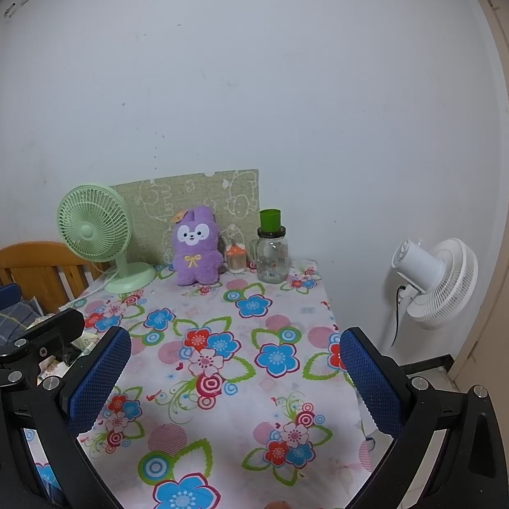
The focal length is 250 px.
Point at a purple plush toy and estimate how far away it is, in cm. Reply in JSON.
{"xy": [198, 260], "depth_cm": 67.1}
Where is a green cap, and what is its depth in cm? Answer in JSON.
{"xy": [269, 217], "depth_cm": 60.3}
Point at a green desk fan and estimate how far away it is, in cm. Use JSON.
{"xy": [94, 225], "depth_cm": 55.0}
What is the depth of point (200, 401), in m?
0.353
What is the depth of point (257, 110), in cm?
60.9
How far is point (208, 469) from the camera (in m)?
0.243
